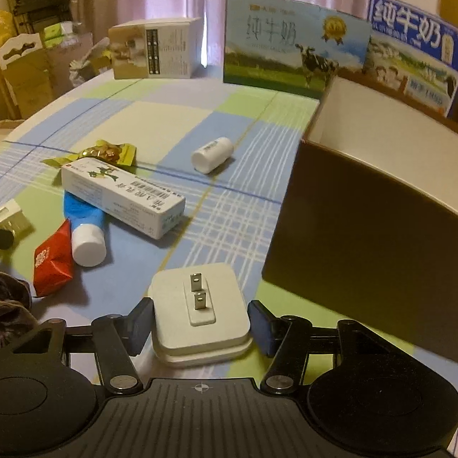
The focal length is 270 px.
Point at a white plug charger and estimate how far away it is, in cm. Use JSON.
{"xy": [199, 311], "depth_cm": 13.2}
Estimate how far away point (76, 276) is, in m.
0.202
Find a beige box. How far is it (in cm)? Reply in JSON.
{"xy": [155, 48], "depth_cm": 44.1}
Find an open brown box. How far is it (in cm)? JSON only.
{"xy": [361, 244], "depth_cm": 12.9}
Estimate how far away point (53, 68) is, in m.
0.834
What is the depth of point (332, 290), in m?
0.168
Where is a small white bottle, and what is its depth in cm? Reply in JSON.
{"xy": [213, 154], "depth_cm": 27.0}
